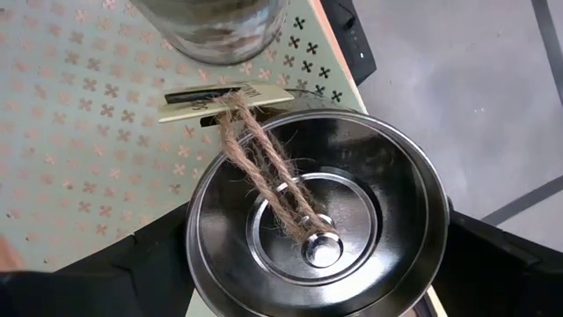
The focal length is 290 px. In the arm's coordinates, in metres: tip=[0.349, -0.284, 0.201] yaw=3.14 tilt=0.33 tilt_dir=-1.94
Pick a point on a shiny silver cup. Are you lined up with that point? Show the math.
Shiny silver cup: at (324, 254)
Where the gripper would land: (308, 206)
Error right in the image: about -0.002 m
Error up in the image: about -0.006 m
Image right, in the arm's axes = (cos(yaw), sin(yaw)) = (cos(3.14), sin(3.14)) = (-1.000, 0.002)
Image up, in the arm's axes = (-sin(yaw), cos(yaw)) = (-0.002, -1.000)
Move = error right * image right + error up * image up = -0.002 * (-1.000, 0.002) + (-0.006) * (-0.002, -1.000) = (0.002, 0.006) m
Target = tip + move = (0.349, -0.284) + (0.002, 0.006) = (0.351, -0.278) m
Length of the move = sqrt(0.002^2 + 0.006^2) = 0.006 m
Lined up (within 0.02 m)? 0.006 < 0.02, so yes
